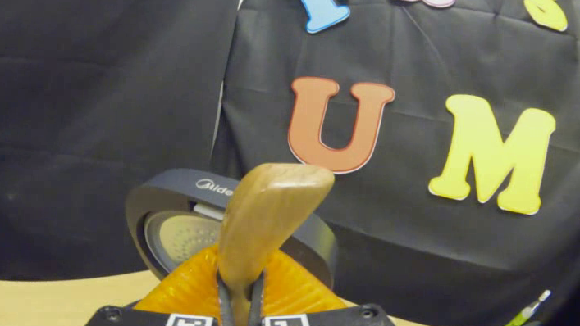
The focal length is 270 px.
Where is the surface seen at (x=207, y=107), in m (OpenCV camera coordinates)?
(-0.253, -0.196, 0.777)

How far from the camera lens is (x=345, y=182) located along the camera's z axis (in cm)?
72.4

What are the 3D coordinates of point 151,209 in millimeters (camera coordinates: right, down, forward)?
(-114, 47, 197)

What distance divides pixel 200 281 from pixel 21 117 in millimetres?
1105

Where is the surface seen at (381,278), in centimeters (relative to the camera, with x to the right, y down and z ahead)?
(27.5, 36.9, 65.0)

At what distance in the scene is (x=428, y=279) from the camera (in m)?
0.583

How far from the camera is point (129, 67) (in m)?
0.745

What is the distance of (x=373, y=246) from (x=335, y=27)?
0.749 metres

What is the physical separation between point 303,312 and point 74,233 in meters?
1.263

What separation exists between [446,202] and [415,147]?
0.188 metres

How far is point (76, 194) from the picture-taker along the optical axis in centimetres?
82.3

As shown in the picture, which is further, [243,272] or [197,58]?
[197,58]

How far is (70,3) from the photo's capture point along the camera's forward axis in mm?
591

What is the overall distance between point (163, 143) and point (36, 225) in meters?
0.781

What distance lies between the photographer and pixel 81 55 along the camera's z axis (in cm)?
71.5

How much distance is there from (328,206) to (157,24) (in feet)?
2.935

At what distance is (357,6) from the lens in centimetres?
69.5

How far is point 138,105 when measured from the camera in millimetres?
768

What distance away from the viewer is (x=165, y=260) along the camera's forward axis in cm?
23.9

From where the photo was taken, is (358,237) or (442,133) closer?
(442,133)
